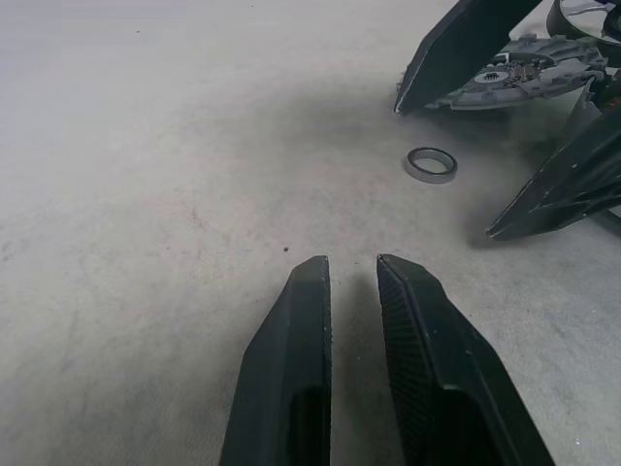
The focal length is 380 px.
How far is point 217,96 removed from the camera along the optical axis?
7.78 inches

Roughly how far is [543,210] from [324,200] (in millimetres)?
69

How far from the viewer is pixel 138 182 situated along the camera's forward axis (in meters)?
0.145

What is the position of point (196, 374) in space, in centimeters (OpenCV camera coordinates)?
(-2.8, 3.4, 9.2)

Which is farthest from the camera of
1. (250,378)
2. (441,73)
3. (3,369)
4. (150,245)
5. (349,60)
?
(349,60)

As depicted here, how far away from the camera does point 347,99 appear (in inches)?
7.79

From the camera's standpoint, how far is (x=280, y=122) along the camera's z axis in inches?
7.05

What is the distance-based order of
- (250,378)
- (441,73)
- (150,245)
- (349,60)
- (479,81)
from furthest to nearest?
(349,60)
(479,81)
(441,73)
(150,245)
(250,378)

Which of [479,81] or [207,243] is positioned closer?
[207,243]

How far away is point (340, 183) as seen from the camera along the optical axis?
14.7 cm

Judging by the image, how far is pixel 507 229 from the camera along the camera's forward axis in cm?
11.3

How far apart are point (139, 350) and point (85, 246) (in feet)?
0.150

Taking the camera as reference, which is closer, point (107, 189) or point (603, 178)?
point (603, 178)

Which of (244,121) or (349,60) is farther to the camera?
(349,60)

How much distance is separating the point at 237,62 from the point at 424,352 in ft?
0.711

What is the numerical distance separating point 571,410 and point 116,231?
137 millimetres

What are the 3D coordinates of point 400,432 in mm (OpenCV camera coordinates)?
(19, 43, 81)

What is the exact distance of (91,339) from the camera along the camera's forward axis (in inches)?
3.83

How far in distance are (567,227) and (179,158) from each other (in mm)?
148

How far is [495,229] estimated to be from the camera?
0.378 feet

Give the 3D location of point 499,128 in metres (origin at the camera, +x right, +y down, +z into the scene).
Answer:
(0.088, -0.049, 0.179)

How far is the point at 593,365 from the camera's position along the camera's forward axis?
0.316ft

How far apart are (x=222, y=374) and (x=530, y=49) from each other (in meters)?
0.189
